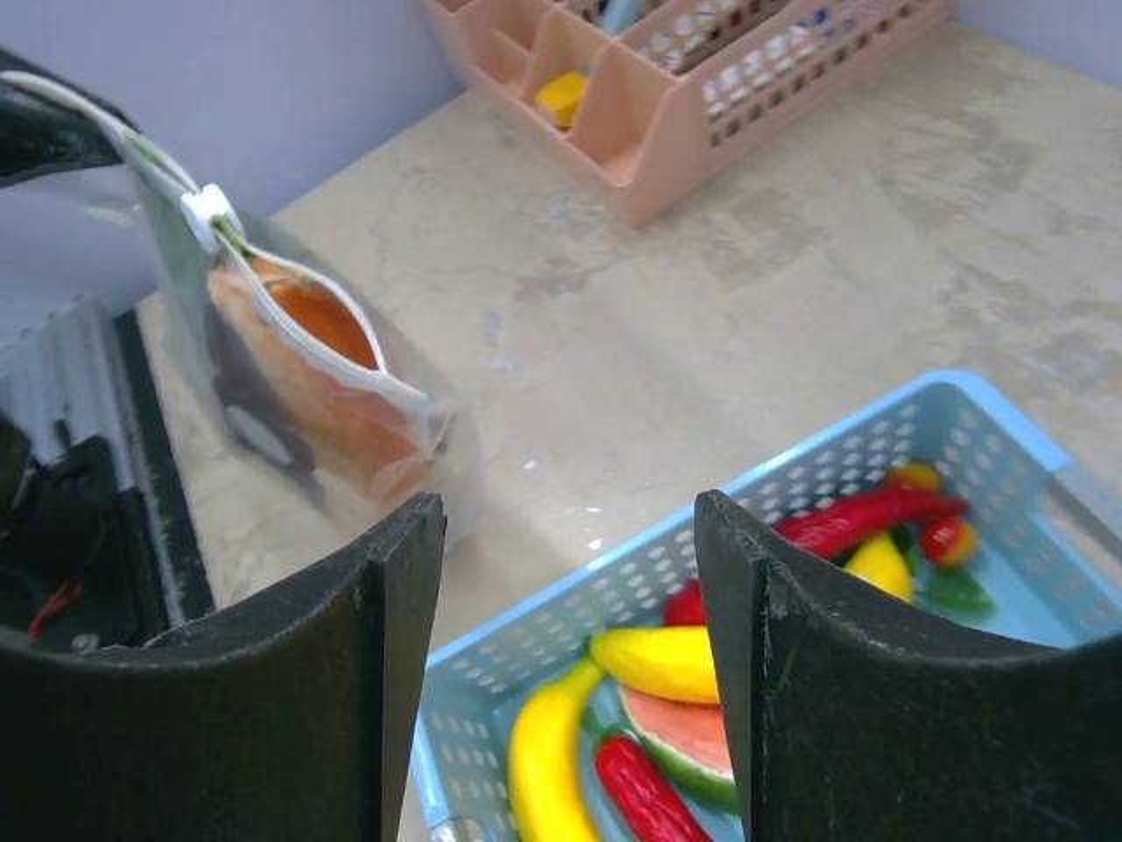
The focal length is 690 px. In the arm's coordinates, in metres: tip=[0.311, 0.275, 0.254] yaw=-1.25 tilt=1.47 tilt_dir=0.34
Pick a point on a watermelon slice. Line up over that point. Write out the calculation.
Watermelon slice: at (684, 737)
Spot straight below the gripper: (692, 698)
Gap right in the image ≈ -0.006 m
Gap up in the image ≈ -0.017 m
Image right, in the arm's axes = (cos(yaw), sin(yaw)) = (cos(-1.25), sin(-1.25)) = (0.315, -0.949)
Image up, in the arm's axes = (-sin(yaw), cos(yaw)) = (0.949, 0.315)
Move = gap right × image right + gap up × image up = -0.006 × (0.315, -0.949) + (-0.017) × (0.949, 0.315) = (-0.018, 0.000) m
New position = tip + move = (0.311, 0.275) + (-0.018, 0.000) = (0.293, 0.275) m
Distance to move = √((-0.018)² + 0.000²) = 0.018 m
Lined up before moving (within 0.02 m)? 0.018 < 0.02, so yes
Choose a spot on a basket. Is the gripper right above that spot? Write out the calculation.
Basket: at (1058, 595)
Spot straight below the gripper: (692, 698)
Gap right in the image ≈ 0.168 m
Gap up in the image ≈ 0.035 m
Image right, in the arm's axes = (cos(yaw), sin(yaw)) = (cos(-1.25), sin(-1.25)) = (0.315, -0.949)
Image up, in the arm's axes = (-sin(yaw), cos(yaw)) = (0.949, 0.315)
Move = gap right × image right + gap up × image up = 0.168 × (0.315, -0.949) + 0.035 × (0.949, 0.315) = (0.086, -0.148) m
New position = tip + move = (0.311, 0.275) + (0.086, -0.148) = (0.397, 0.127) m
Distance to move = √(0.086² + (-0.148)²) = 0.171 m
Lined up (within 0.02 m)? 0.171 ≥ 0.02, so no
